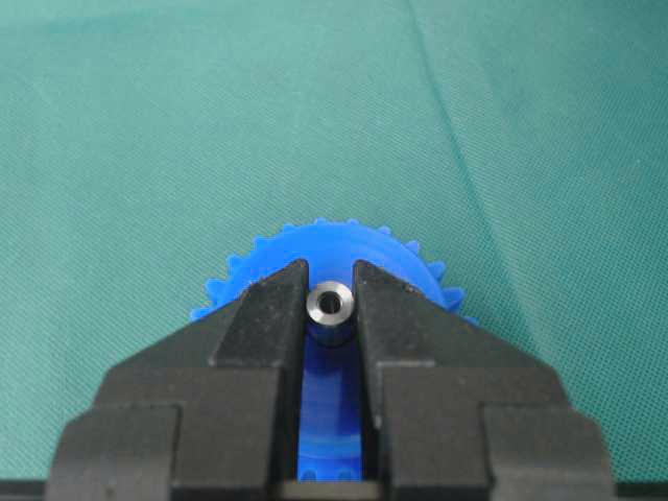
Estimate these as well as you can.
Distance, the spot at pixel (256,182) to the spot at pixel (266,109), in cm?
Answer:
I get 3.4 cm.
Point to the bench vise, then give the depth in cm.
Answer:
I don't see any bench vise in this image.
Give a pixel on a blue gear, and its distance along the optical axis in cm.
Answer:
(314,245), 18.4 cm
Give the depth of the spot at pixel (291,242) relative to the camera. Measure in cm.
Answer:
Close to 18.5 cm.
